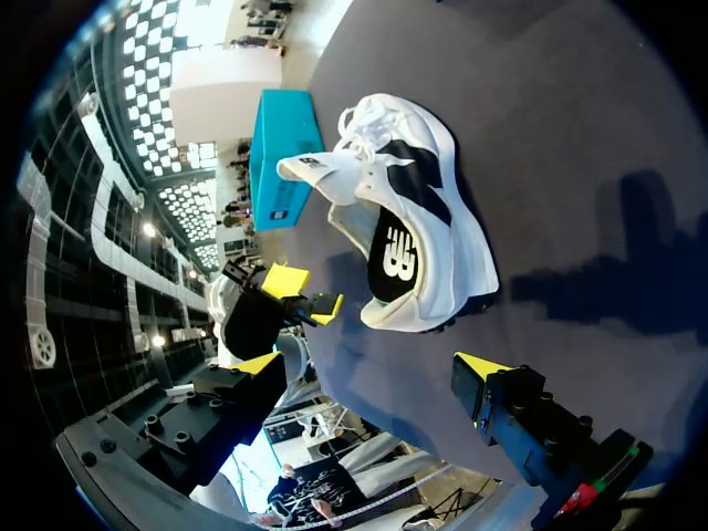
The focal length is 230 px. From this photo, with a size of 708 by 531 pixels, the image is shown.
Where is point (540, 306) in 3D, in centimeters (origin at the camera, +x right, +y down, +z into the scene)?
(15.1, 3.1, 16.4)

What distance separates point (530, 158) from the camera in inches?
5.73

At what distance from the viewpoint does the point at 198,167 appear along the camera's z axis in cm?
478.9

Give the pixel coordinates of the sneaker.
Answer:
[410, 232]

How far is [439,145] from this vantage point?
0.20m

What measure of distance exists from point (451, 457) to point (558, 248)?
350mm

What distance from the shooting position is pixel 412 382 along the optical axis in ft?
1.13

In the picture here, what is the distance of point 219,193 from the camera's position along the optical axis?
221.00 inches

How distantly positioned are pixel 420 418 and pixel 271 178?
1.912ft

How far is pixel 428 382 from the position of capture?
0.31m

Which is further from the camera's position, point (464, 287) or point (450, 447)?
point (450, 447)

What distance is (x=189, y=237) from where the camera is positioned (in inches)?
222.18

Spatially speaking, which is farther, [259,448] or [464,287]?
[259,448]

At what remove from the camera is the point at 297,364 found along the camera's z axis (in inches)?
17.15

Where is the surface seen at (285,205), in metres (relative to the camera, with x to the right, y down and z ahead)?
(-0.238, -0.190, 0.615)

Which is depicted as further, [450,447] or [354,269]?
[354,269]

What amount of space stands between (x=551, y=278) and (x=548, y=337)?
5.5 cm

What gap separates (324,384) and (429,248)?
83.1cm
